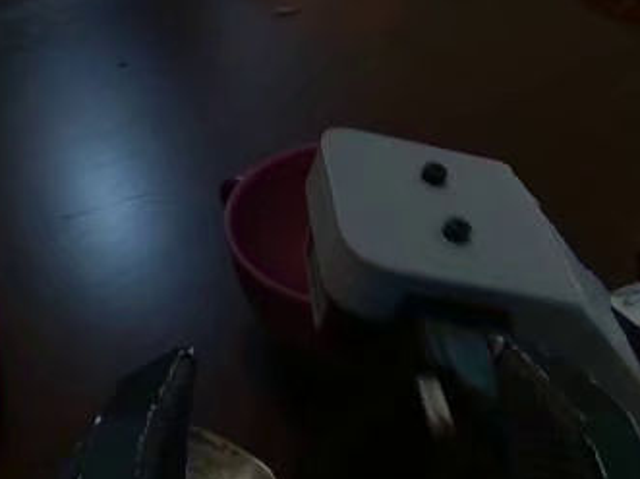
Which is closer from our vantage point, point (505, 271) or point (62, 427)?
point (505, 271)

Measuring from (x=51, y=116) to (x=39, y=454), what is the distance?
0.235 m

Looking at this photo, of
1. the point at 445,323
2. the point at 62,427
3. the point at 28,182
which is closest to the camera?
the point at 445,323

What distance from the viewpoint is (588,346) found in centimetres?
16.9

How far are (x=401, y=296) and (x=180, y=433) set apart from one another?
80 millimetres

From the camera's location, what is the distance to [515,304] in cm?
16.6

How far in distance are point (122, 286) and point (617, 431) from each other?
0.911 feet

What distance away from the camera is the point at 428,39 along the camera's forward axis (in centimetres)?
51.0

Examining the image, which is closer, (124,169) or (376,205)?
(376,205)

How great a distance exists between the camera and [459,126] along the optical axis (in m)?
0.432

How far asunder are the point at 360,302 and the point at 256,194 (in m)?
0.135

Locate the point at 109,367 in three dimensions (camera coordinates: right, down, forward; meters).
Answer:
(-0.082, 0.050, 0.301)

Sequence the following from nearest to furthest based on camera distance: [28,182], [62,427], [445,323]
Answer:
1. [445,323]
2. [62,427]
3. [28,182]

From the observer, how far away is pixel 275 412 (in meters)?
0.286

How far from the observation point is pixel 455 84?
0.466 meters

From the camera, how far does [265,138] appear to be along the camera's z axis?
42.8 centimetres

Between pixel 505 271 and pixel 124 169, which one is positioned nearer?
pixel 505 271

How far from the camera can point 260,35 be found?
0.520 metres

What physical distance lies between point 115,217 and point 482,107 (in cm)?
21.1

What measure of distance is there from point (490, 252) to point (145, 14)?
442 millimetres

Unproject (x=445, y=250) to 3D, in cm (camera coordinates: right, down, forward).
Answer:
(2.6, 0.2, 16.9)

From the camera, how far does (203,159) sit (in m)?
0.412

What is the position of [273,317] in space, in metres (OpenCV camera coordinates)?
(-0.016, 0.027, 0.268)
